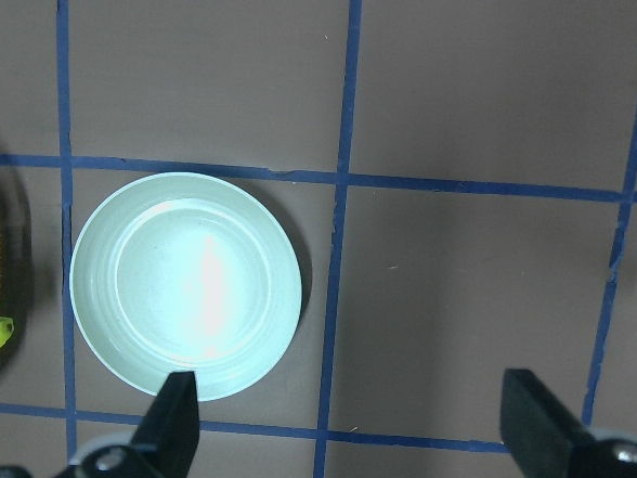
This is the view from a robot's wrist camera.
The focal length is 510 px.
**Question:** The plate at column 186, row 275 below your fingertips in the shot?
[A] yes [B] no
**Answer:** B

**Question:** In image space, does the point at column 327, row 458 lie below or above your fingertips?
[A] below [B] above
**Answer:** A

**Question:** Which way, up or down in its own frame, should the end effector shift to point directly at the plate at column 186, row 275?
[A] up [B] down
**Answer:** B

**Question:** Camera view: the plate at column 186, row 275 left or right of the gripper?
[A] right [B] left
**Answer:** B

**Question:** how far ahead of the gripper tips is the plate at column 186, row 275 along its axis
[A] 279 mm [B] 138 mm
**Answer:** A

